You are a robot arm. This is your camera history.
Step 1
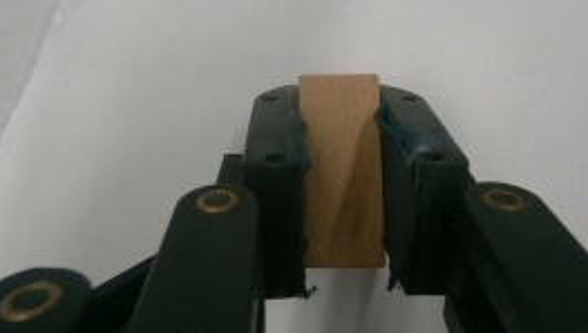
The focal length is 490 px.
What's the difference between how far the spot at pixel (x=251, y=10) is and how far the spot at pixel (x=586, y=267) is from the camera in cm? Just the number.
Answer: 5.5
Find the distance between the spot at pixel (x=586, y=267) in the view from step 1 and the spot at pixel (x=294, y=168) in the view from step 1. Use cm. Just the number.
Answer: 4.4
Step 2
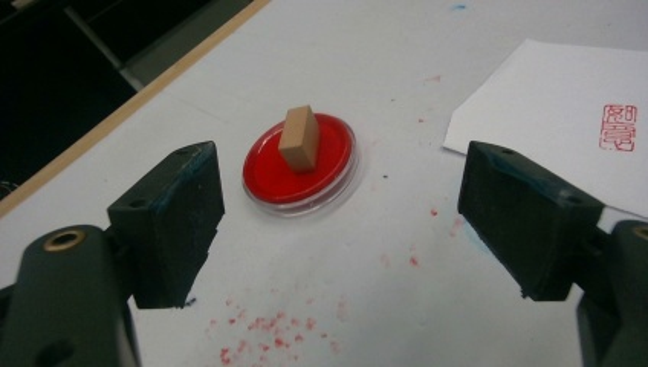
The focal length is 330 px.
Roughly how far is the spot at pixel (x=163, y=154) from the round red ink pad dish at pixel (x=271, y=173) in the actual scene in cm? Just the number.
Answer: 14.4
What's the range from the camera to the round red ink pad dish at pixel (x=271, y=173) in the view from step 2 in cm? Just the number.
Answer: 21.7
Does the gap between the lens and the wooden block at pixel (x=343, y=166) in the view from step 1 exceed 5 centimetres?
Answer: Yes
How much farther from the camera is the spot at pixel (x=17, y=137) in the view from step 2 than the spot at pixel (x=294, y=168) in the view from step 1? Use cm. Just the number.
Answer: 126.8
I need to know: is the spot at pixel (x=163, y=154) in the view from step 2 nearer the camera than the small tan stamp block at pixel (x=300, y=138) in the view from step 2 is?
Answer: No
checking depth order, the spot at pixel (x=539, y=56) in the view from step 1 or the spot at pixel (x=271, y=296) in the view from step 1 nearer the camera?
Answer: spot at pixel (x=271, y=296) in the view from step 1
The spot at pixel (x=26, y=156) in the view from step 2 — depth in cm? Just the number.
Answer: 139.1
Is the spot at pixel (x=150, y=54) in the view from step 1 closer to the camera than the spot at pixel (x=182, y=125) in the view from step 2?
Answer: Yes
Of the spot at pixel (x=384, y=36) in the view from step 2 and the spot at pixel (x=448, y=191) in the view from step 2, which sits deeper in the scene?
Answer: spot at pixel (x=384, y=36) in the view from step 2
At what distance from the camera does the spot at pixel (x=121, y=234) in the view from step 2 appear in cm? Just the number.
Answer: 7.1
